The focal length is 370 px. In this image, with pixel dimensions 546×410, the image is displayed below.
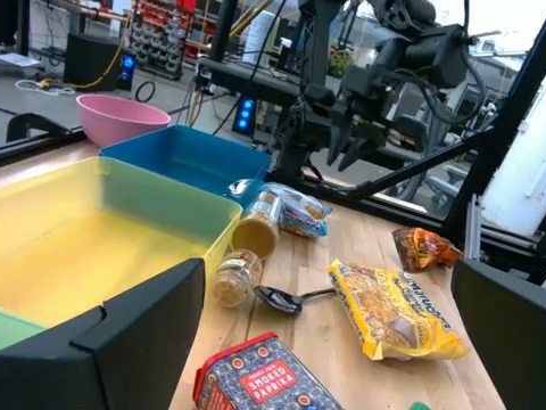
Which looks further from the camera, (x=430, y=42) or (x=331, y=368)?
(x=430, y=42)

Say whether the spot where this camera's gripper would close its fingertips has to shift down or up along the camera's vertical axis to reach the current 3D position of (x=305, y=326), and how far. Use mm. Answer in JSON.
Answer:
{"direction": "down", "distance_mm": 104}

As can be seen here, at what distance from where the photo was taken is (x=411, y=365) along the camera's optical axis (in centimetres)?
36.1

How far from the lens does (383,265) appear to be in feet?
1.804

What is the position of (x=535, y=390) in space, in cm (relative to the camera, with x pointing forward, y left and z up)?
(7.1, -5.4, -3.8)

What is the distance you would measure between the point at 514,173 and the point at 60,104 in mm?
4828

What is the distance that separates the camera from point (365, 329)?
0.346 meters

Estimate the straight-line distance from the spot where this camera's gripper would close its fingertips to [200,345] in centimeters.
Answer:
24.1

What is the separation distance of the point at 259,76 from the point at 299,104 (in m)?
0.572

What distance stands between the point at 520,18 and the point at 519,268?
3672 millimetres

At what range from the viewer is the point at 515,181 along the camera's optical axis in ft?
13.156

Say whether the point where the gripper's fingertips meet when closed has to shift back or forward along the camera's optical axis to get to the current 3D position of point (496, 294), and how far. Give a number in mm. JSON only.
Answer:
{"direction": "back", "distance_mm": 26}

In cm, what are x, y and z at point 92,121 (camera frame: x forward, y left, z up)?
(60.6, 28.6, 13.3)

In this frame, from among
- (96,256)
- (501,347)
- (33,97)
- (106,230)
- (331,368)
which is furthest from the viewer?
(33,97)

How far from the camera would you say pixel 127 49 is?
444.2 centimetres

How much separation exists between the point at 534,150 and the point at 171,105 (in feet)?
13.188

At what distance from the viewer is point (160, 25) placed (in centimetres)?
444.7

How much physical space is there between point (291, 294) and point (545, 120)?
14.826ft

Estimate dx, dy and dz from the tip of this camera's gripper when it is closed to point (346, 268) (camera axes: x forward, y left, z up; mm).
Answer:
(322, -69, -54)

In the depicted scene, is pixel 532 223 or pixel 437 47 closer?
pixel 437 47

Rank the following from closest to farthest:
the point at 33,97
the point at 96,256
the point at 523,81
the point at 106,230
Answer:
1. the point at 96,256
2. the point at 106,230
3. the point at 523,81
4. the point at 33,97

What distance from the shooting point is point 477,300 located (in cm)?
9.0

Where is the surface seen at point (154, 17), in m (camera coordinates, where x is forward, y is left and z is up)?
(4.439, 1.394, 2.204)

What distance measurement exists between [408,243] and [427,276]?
60mm

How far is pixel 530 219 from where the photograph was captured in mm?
3983

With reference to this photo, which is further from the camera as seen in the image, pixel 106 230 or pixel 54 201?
pixel 106 230

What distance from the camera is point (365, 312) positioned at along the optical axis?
14.23 inches
